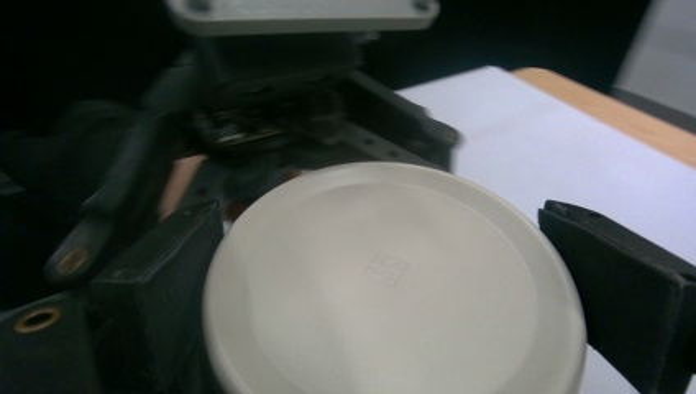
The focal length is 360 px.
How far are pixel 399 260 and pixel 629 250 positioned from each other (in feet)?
0.143

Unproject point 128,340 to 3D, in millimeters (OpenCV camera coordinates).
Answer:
(-37, 25, 60)

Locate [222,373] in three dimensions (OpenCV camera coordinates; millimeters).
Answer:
(-21, 30, 61)

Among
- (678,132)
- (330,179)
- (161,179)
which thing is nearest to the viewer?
(330,179)

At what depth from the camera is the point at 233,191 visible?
0.376 ft

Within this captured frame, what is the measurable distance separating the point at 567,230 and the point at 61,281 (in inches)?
4.82

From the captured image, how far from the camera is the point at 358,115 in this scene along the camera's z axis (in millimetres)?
140

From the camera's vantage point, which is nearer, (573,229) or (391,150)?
(573,229)

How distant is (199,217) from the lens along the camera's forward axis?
80 mm

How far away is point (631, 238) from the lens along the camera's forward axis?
71 millimetres

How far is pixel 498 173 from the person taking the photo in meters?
0.391

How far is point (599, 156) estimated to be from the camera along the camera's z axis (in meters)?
0.400

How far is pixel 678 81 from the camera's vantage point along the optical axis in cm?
140.3

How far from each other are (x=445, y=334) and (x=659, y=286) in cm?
3.8

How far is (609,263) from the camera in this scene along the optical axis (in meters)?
0.070

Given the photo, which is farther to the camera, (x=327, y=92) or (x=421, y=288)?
(x=327, y=92)
